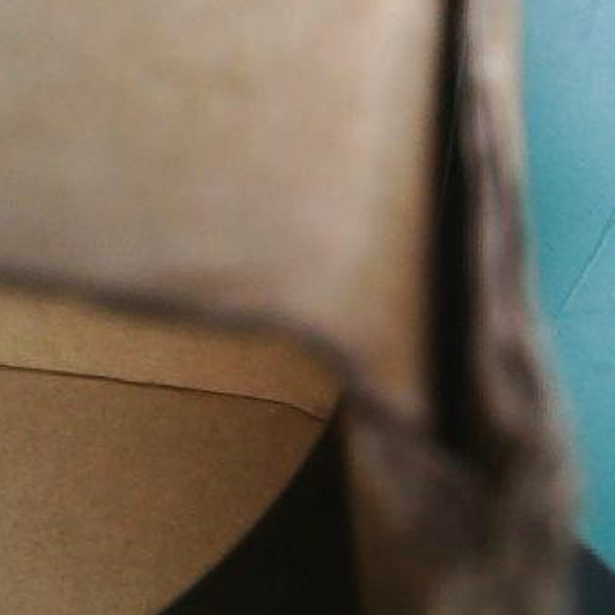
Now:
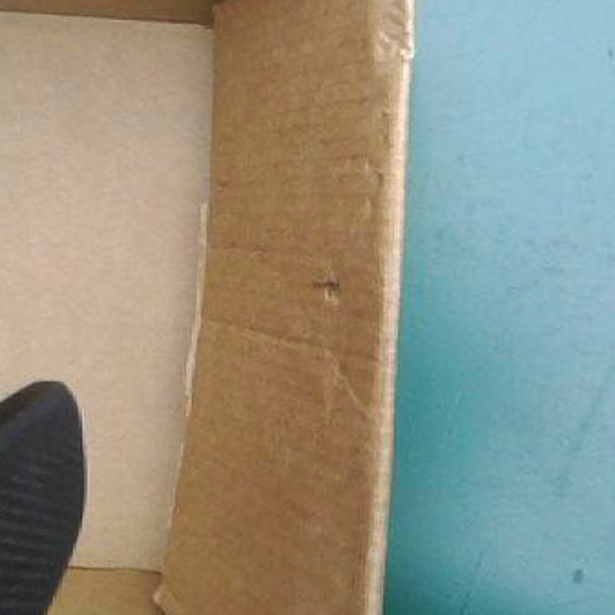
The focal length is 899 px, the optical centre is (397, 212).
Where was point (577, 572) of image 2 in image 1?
out of view
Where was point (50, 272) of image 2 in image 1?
out of view
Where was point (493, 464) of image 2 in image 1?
out of view
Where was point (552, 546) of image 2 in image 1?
out of view
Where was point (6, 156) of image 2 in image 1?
out of view
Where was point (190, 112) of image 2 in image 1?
out of view
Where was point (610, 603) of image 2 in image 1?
out of view
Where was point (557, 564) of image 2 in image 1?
out of view
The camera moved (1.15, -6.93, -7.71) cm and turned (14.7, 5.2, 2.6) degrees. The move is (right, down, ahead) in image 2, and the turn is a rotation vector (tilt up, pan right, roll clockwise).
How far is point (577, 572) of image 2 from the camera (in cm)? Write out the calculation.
In image 1: out of view, so can't triangulate
Estimated depth ≈ 29.1 cm
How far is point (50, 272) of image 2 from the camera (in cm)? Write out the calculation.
In image 1: out of view, so can't triangulate
Estimated depth ≈ 29.2 cm
